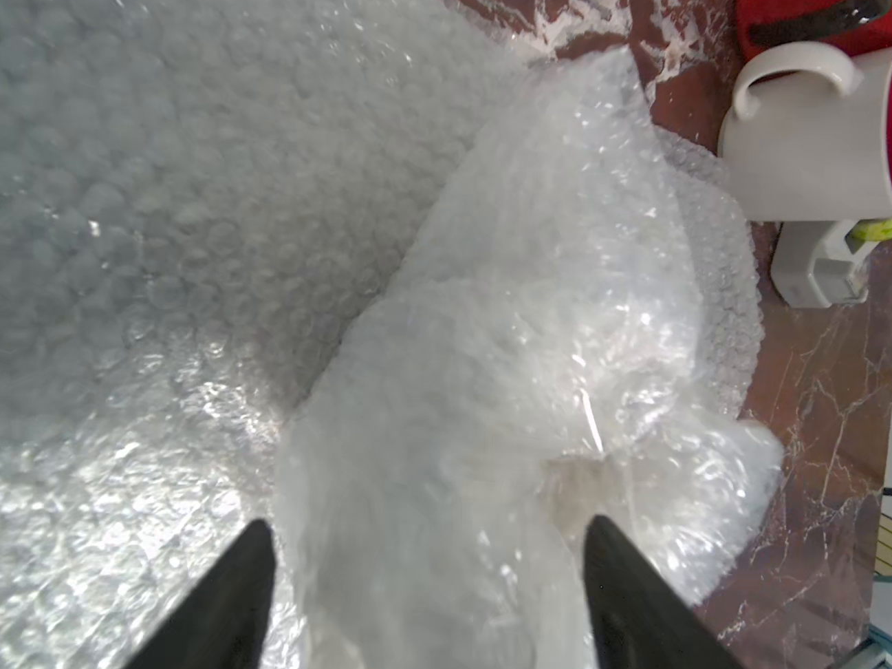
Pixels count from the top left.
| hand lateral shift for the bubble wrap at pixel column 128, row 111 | Left: 9 cm. |
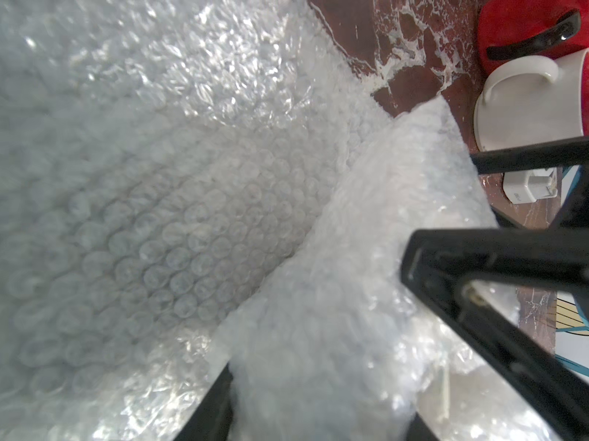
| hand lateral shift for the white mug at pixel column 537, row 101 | Right: 22 cm. |
